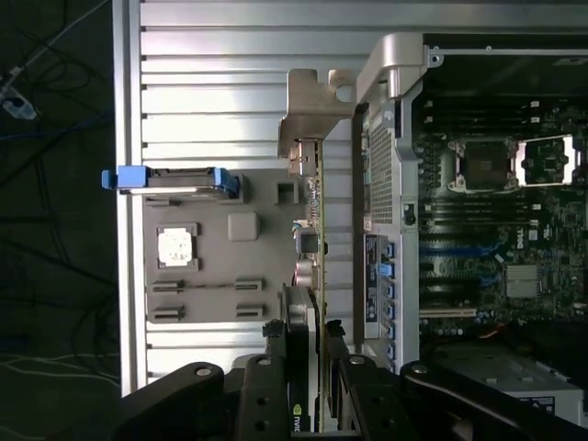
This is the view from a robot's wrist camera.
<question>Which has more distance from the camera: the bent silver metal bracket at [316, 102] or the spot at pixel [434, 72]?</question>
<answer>I'd go with the spot at pixel [434, 72].</answer>
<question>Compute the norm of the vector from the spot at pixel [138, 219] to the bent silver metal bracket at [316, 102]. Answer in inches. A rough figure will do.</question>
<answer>It's about 17 in.</answer>
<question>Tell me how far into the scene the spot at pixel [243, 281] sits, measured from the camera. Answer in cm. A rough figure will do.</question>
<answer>About 47 cm from the camera.</answer>
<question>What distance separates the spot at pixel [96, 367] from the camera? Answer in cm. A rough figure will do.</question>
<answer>Close to 133 cm.</answer>
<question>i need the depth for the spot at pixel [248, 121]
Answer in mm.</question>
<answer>Estimated at 500 mm.</answer>
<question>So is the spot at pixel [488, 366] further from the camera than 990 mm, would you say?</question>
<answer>No.</answer>
